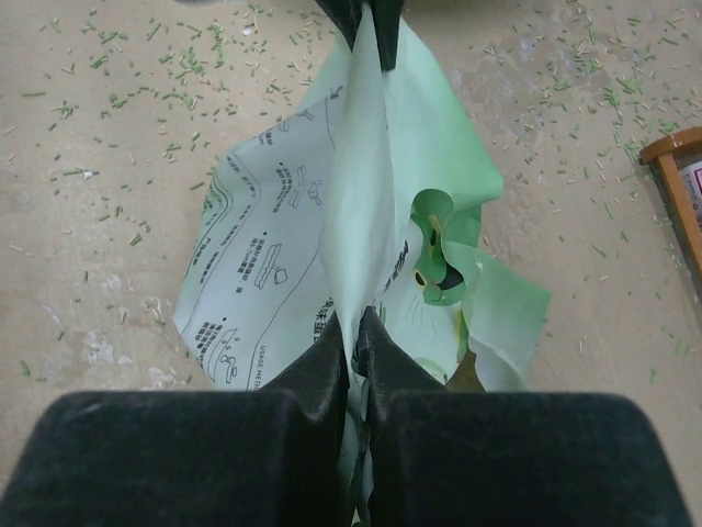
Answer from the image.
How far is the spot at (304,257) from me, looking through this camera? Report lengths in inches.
approximately 8.1 in
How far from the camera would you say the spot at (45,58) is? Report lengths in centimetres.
approximately 32.0 cm
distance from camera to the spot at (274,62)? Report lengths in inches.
approximately 13.4 in
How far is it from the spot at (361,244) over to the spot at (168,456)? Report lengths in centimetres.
approximately 10.8 cm
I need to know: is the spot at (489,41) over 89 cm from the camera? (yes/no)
no
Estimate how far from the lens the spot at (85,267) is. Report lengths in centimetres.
approximately 29.3 cm
